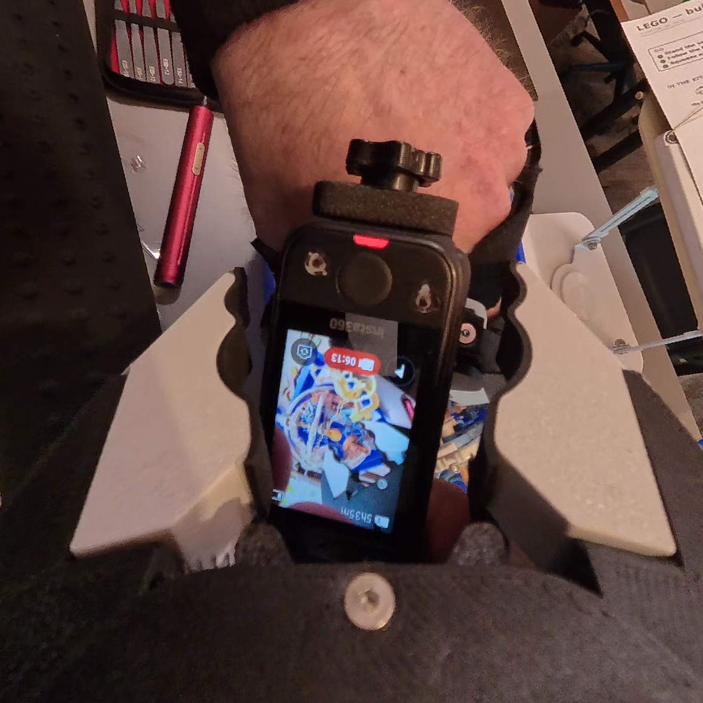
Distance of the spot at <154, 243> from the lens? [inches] 13.5 in
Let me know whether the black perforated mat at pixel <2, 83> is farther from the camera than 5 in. yes
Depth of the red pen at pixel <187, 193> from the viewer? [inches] 13.3 in
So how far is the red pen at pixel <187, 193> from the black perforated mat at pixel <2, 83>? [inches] 5.4 in
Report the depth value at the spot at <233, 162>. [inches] 14.8 in
